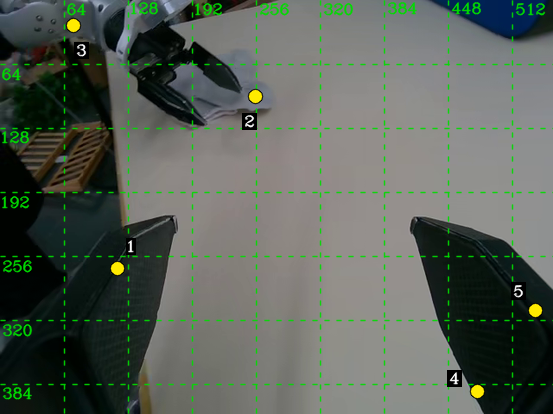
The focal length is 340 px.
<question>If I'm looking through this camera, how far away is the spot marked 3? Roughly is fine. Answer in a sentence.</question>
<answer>Along the camera's viewing axis, the spot marked 3 is 37 cm out.</answer>
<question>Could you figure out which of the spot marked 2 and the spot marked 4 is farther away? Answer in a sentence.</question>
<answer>Given the spot marked 2 and the spot marked 4, the farther one from the lens is the spot marked 2.</answer>
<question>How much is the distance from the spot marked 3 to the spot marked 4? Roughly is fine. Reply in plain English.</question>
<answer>Straight-line distance, the spot marked 3 to the spot marked 4: 46 cm.</answer>
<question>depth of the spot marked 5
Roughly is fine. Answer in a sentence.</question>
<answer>The camera sees the spot marked 5 at a depth of 6 cm.</answer>
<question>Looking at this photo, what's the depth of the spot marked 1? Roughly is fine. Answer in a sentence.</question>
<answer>Measured from the camera, the spot marked 1 is 6 cm away.</answer>
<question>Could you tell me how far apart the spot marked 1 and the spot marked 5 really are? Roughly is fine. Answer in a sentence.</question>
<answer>The vector from the spot marked 1 to the spot marked 5 has a length of 8 cm.</answer>
